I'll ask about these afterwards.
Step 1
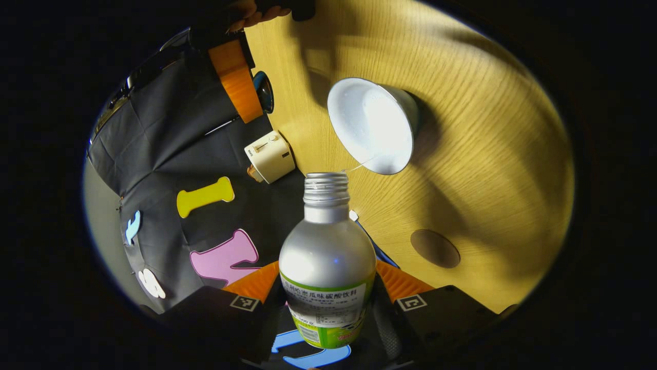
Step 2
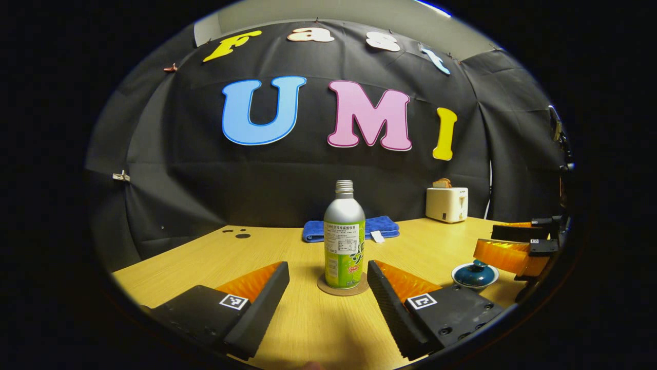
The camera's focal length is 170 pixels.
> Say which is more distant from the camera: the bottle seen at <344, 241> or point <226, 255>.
Point <226, 255>.
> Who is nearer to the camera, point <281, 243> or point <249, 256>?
Point <249, 256>.
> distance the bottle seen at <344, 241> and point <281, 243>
About 12.2 inches.
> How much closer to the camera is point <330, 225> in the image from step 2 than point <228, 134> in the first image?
16.5 inches.
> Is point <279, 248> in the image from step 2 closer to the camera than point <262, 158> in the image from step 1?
Yes.
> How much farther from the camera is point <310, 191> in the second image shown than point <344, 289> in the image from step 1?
20.5 inches.
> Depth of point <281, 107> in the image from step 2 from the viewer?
About 19.9 inches.
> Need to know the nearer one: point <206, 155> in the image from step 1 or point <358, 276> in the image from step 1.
Point <358, 276> in the image from step 1.
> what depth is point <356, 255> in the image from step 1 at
About 3.1 inches.
